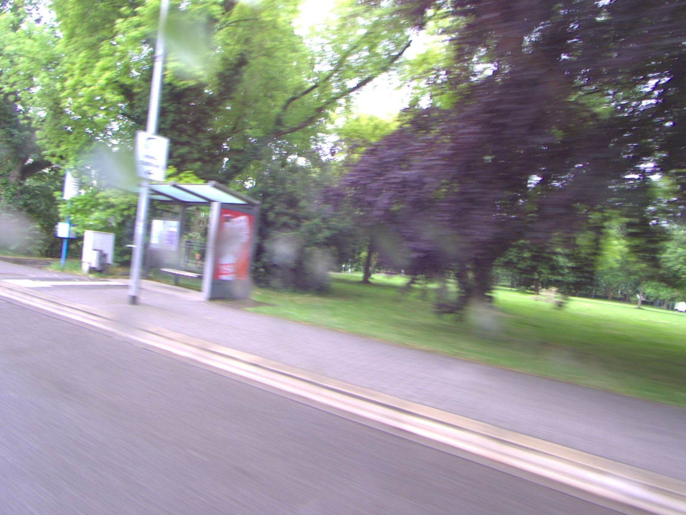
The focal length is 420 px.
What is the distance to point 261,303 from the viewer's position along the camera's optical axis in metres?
11.2

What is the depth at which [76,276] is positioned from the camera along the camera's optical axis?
42.9 feet

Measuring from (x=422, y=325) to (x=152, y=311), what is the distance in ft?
21.5

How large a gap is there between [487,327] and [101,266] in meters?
12.0

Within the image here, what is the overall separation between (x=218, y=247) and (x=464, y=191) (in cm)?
619

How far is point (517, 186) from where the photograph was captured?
766 centimetres

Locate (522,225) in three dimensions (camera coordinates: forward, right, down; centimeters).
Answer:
(1007, 421, -71)

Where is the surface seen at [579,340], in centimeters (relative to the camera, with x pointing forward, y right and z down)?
(1222, 679, 230)

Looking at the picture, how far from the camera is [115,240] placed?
1455 centimetres

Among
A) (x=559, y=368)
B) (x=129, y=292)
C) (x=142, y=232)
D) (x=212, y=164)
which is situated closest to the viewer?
(x=559, y=368)

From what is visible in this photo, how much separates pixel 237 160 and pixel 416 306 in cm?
885

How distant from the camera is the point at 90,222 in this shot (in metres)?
13.8

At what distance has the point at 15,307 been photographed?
792cm

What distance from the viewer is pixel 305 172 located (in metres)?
15.9

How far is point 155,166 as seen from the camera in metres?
8.67

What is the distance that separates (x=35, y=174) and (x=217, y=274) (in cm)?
1638

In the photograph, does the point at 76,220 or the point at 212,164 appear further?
the point at 212,164

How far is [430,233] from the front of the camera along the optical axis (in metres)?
7.59

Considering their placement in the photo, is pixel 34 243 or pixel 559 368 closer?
pixel 559 368

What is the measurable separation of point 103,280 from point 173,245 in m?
2.21

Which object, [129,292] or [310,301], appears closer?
[129,292]

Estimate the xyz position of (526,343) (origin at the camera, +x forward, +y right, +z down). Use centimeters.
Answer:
(988, 427, 194)

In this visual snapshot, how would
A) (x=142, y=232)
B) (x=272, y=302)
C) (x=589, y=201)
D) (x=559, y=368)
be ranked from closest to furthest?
(x=589, y=201)
(x=559, y=368)
(x=272, y=302)
(x=142, y=232)
